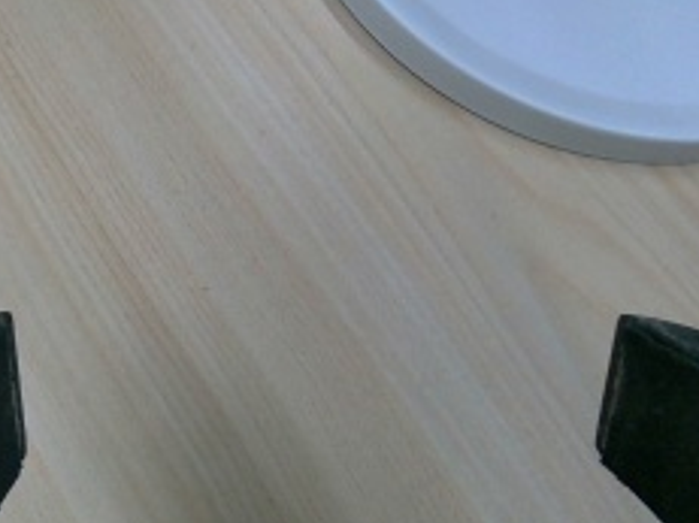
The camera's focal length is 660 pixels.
What's the z-distance of pixel [367, 167] from the camera? Answer in centimeters. Roughly is fine. 19
Tell me how far into the scene pixel [340, 334] sits, measured from the camera. Answer in centimeters. Roughly is fine. 17
Work out how far pixel [146, 80] is from the camera's viewpoint. Answer in centimeters. Roughly is fine. 18
What is the distance between the camera and pixel [597, 176]? Answer in centimeters. Roughly is fine. 20
How far away from the viewer does pixel [43, 173] sit? Answer in centimeters. Roughly is fine. 16
